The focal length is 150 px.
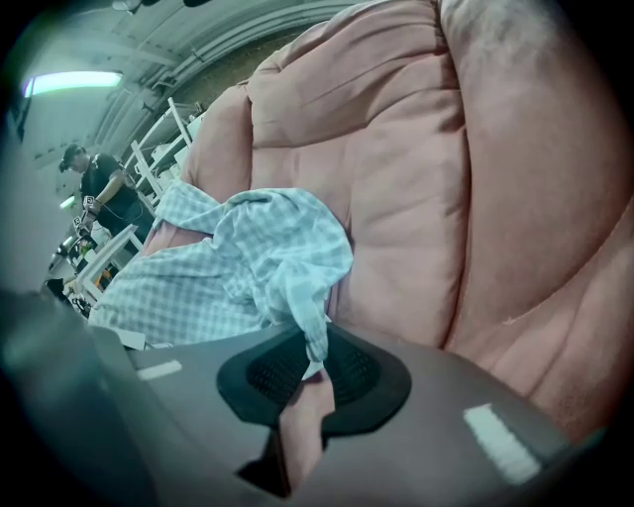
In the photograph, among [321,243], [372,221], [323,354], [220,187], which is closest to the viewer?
[323,354]

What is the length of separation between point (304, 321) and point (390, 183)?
0.431ft

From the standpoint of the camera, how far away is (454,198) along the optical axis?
8.7cm

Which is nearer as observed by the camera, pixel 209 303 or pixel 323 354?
pixel 323 354

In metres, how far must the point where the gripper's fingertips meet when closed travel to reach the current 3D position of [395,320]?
0.071

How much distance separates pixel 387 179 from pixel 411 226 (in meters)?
0.048

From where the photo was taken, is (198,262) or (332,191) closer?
(332,191)

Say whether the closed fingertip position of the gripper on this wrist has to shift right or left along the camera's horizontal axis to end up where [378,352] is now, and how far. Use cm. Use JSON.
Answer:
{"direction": "right", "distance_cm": 3.6}

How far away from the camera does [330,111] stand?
0.499 ft

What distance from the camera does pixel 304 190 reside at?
0.607 feet

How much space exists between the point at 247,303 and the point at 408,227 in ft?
0.864

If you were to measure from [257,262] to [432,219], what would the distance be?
22.0cm

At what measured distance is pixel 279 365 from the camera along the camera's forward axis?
7.1 centimetres

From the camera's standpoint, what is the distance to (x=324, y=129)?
0.572 ft

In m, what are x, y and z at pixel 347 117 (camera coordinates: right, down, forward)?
(0.032, -0.165, 0.149)

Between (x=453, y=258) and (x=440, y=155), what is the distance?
0.082 m

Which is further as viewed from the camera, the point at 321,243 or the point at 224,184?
the point at 224,184

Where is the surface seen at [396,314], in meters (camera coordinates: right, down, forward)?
(0.064, 0.056, 0.112)

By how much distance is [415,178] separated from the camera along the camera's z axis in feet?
0.339

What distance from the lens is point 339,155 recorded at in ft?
0.557

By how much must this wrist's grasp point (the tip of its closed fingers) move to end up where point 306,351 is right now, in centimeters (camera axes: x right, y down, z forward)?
(-0.4, 2.1, -1.2)

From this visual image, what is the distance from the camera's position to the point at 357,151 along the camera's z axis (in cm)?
15.2

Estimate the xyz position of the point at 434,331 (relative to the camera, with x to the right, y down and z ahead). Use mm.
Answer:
(88, 64, 91)

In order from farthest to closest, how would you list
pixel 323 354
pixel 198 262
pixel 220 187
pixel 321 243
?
pixel 220 187
pixel 198 262
pixel 321 243
pixel 323 354

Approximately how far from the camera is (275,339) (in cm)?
7.3

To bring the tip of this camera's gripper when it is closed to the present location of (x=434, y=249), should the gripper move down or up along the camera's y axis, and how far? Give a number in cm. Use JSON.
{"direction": "up", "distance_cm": 5.3}

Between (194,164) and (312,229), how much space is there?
29.5 centimetres
